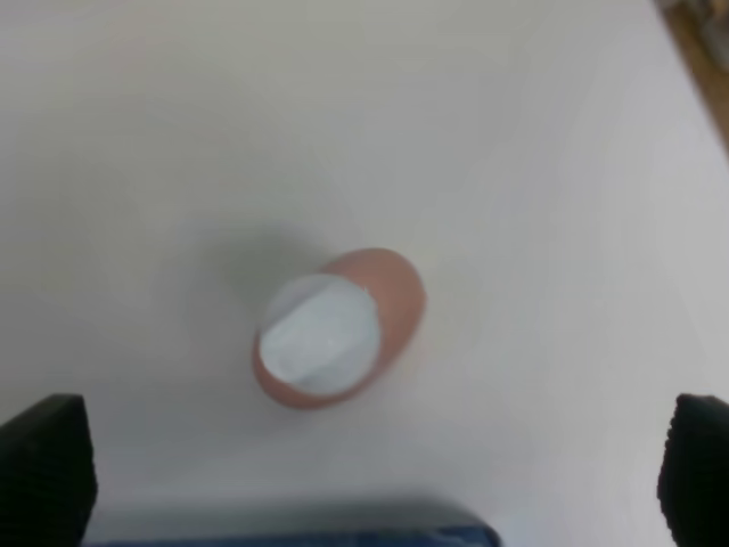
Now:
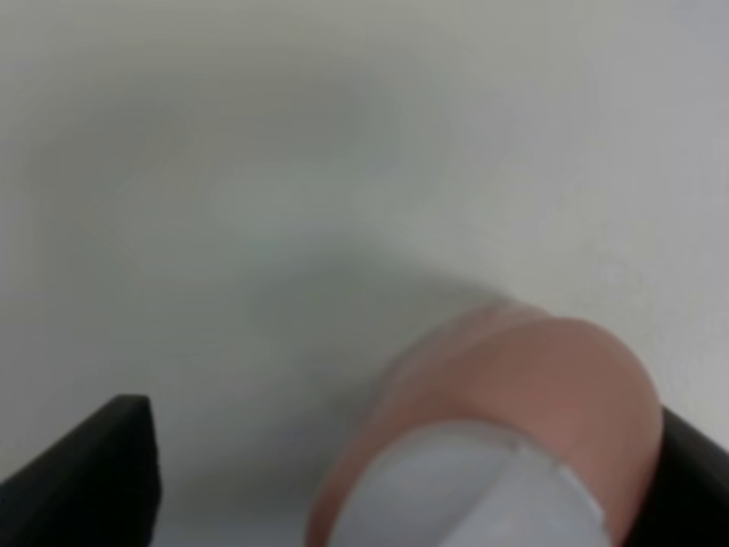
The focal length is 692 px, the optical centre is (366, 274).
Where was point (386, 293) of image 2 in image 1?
[305, 263]
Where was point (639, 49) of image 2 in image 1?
[463, 131]
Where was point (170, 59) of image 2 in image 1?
[180, 111]
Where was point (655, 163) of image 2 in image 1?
[468, 198]
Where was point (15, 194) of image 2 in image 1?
[71, 186]
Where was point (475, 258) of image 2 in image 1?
[361, 245]
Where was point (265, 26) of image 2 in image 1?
[242, 97]
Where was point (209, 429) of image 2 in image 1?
[187, 341]
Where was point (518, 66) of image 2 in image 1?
[394, 135]
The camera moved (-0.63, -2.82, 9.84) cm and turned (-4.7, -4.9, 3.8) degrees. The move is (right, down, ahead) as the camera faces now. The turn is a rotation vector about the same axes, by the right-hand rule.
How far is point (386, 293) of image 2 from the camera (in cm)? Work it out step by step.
Match in image 1: (305, 263)
Lens distortion: small
With the camera's turn undone = (305, 263) rotated by (4.7, 4.9, -3.8) degrees = (362, 208)
Parallax in y = 208 − 293 = -85 px
Pixels from centre = 208 − 274 = -66 px
Depth = (focal length × move down − pixels from centre × move ahead) ÷ parallax = (692 × (-2.82) − (-66) × 9.84) ÷ (-85) = (-1951.44 − (-649.44)) ÷ (-85) = -1302 ÷ (-85) = 15.3 cm
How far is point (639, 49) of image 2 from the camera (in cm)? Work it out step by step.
Match in image 1: (463, 131)
Lens distortion: small
With the camera's turn undone = (463, 131) rotated by (4.7, 4.9, -3.8) degrees = (515, 60)
Parallax in x = 515 − 639 = -124 px
Pixels from centre = 515 − 366 = 149 px
Depth = (focal length × move right − pixels from centre × move ahead) ÷ parallax = (692 × (-0.63) − 149 × 9.84) ÷ (-124) = (-435.96 − 1466.16) ÷ (-124) = -1902.12 ÷ (-124) = 15.3 cm
